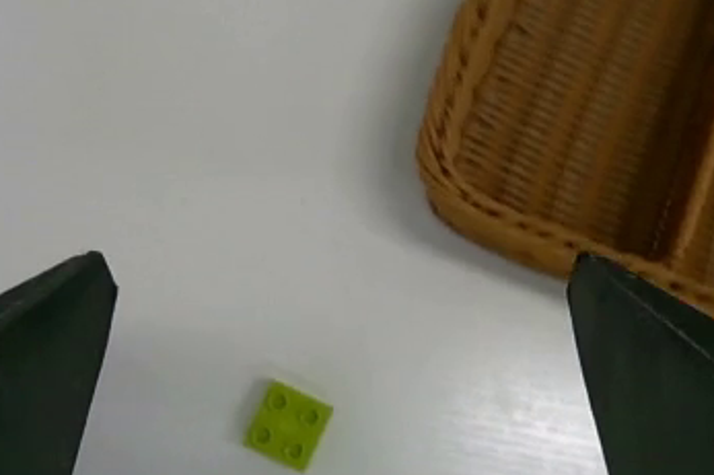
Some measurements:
Along where the gripper points, the separation between its tips and the lime green brick at x=291, y=420 is 66 millimetres.
The lateral shift required before the jaws line up with the lime green brick at x=291, y=420 is 30 millimetres to the left.
